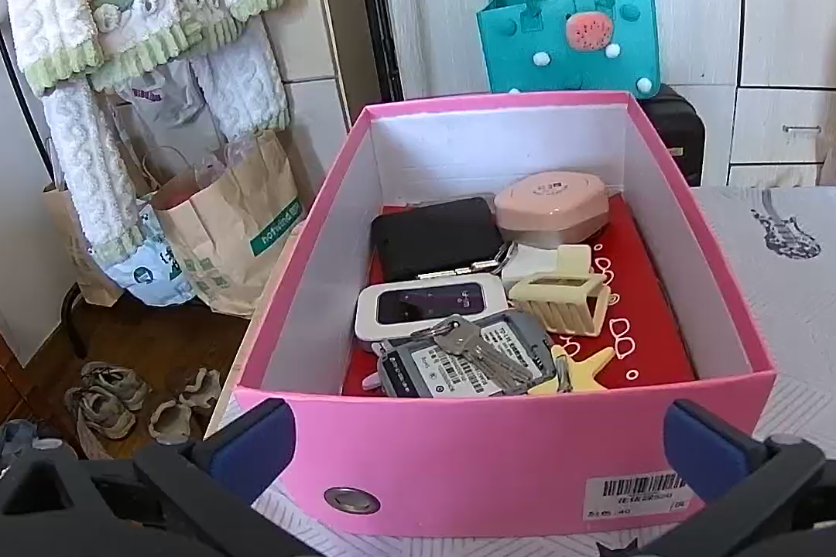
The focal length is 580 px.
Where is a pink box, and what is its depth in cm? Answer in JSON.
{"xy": [504, 458], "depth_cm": 21.4}
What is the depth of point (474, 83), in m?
1.14
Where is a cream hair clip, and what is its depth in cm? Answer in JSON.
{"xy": [562, 299], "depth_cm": 32.9}
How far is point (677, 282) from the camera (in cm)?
31.9
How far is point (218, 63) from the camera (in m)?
1.12
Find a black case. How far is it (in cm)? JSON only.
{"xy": [434, 241], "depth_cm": 41.6}
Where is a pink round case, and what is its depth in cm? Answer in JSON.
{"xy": [550, 210], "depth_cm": 38.3}
